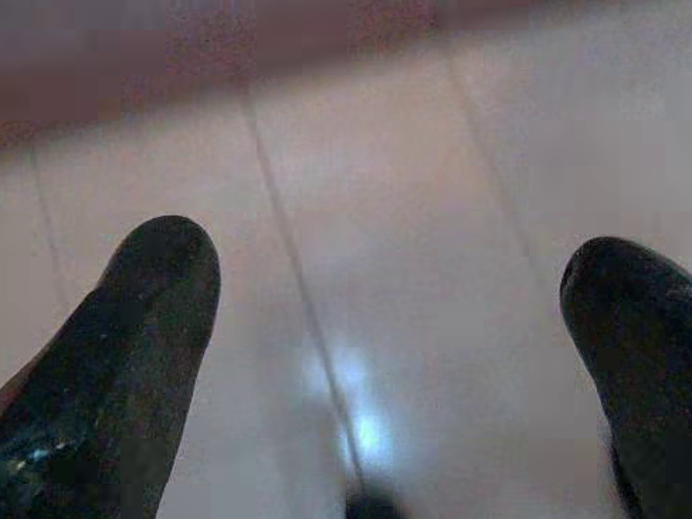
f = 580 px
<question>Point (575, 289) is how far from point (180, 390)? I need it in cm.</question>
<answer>approx. 6.8 cm</answer>
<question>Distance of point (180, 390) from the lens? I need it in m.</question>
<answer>approx. 0.087 m</answer>
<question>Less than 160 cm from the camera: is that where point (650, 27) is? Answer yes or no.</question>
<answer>yes</answer>
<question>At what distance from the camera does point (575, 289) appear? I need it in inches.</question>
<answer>approx. 3.9 in</answer>
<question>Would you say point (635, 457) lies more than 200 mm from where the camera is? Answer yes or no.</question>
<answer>no</answer>
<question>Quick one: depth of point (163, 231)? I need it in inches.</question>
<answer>approx. 3.6 in</answer>
